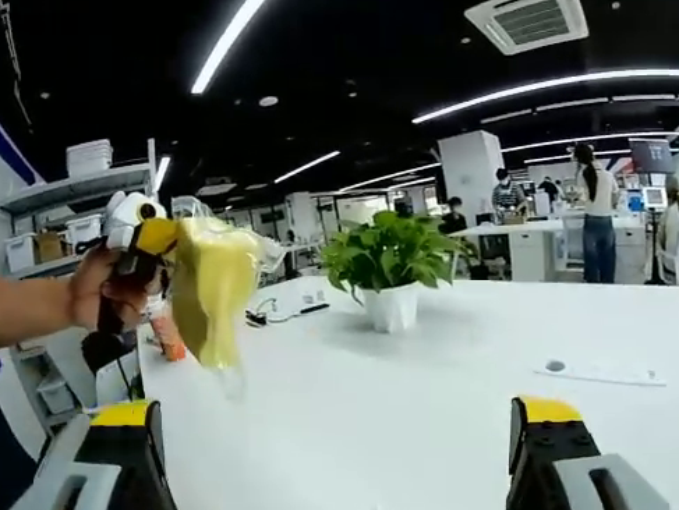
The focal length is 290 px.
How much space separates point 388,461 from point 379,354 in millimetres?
339

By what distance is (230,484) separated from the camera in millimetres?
292

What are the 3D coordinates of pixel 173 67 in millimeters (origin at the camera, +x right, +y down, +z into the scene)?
(-1501, -1757, 1970)

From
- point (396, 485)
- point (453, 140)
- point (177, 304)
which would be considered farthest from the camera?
point (453, 140)

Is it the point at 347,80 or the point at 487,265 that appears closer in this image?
the point at 347,80

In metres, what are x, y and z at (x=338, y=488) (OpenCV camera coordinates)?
(-0.001, 0.287, 0.278)

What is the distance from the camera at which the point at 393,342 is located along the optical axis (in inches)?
27.79

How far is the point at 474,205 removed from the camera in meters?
5.357

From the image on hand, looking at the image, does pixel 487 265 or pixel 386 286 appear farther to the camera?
pixel 487 265

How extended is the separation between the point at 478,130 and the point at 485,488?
6.138 metres

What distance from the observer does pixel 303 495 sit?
0.889 feet

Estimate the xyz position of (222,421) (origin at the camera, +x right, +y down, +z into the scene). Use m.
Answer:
(-0.219, 0.307, 0.452)

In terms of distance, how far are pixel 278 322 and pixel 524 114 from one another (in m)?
5.644

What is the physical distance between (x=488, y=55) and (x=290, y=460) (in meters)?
3.793

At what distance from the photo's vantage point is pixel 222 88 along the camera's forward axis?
8.783ft

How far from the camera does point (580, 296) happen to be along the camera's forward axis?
673 millimetres

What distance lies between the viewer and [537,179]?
5544 millimetres

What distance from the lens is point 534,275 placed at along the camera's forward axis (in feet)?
8.661

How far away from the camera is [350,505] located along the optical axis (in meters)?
0.247

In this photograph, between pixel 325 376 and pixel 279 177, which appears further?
pixel 279 177

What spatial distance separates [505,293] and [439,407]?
2.040 ft

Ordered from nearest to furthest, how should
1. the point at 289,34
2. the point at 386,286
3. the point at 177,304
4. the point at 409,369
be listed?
the point at 177,304
the point at 409,369
the point at 386,286
the point at 289,34

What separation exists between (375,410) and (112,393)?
108.7cm
